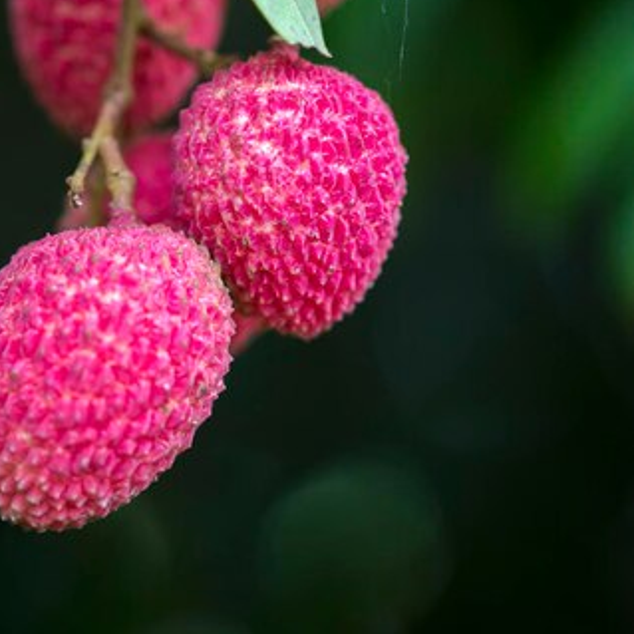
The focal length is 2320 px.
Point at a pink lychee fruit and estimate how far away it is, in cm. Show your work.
Position in the image: (92, 370)
Endpoints: (4, 517), (175, 231)
Size in pixels = √((175 − 4)² + (517 − 231)²) = 333 px
Real size ≈ 3.7 cm
Distance = focal length × real size ÷ size in pixels = 2320 × 3.7 ÷ 333 = 25.8 cm
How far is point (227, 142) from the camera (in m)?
0.271
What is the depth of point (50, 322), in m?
0.260
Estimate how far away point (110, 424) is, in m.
0.258
